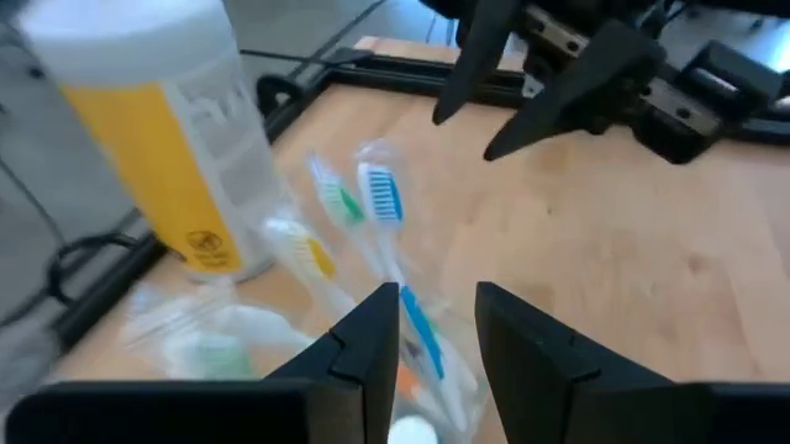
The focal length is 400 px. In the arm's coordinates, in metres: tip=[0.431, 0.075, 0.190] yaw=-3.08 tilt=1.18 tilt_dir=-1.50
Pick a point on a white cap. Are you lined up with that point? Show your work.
White cap: at (105, 42)
Where the gripper would land if it went straight down: (427, 432)
Error right in the picture: about -0.160 m
Error up in the picture: about 0.144 m
Picture right, in the arm's axes = (cos(yaw), sin(yaw)) = (cos(-3.08), sin(-3.08)) = (-0.998, -0.062)
Picture up, in the arm's axes = (-sin(yaw), cos(yaw)) = (0.062, -0.998)
Move = error right * picture right + error up * picture up = -0.160 * (-0.998, -0.062) + 0.144 * (0.062, -0.998) = (0.169, -0.134) m
Goal = tip + move = (0.431, 0.075) + (0.169, -0.134) = (0.600, -0.059) m
Length of the move = sqrt(0.169^2 + (-0.134)^2) = 0.216 m
Lined up (within 0.02 m)? 0.216 >= 0.02, so no
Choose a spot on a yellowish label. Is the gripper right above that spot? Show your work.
Yellowish label: at (127, 116)
Where the gripper would land if it went straight down: (427, 432)
Error right in the picture: about -0.167 m
Error up in the picture: about 0.143 m
Picture right, in the arm's axes = (cos(yaw), sin(yaw)) = (cos(-3.08), sin(-3.08)) = (-0.998, -0.062)
Picture up, in the arm's axes = (-sin(yaw), cos(yaw)) = (0.062, -0.998)
Move = error right * picture right + error up * picture up = -0.167 * (-0.998, -0.062) + 0.143 * (0.062, -0.998) = (0.176, -0.132) m
Goal = tip + move = (0.431, 0.075) + (0.176, -0.132) = (0.607, -0.057) m
Length of the move = sqrt(0.176^2 + (-0.132)^2) = 0.220 m
Lined up (within 0.02 m)? 0.220 >= 0.02, so no
